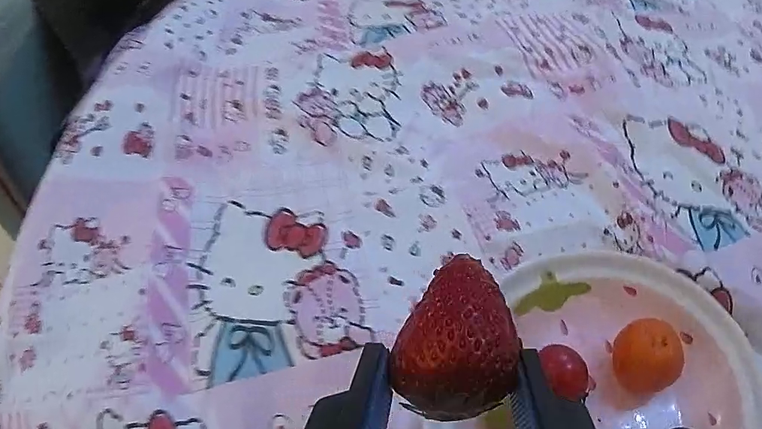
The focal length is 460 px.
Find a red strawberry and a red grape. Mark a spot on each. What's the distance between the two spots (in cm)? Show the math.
Red strawberry: pixel (456, 344), depth ≈ 10.6 cm
Red grape: pixel (563, 368), depth ≈ 23.1 cm
Gap across the image ≈ 7.2 cm
Depth gap = 23.1 − 10.6 = 12.5 cm
Straight-line distance = √(gap across the image² + depth gap²) = √(7.2² + 12.5²) = 14.4 cm
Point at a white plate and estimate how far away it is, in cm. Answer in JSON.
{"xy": [751, 363], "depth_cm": 22.7}
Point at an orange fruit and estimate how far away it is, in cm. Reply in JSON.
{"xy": [647, 353], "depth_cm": 22.6}
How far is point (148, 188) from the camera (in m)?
0.28
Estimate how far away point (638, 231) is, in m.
0.28
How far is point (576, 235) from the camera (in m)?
0.29
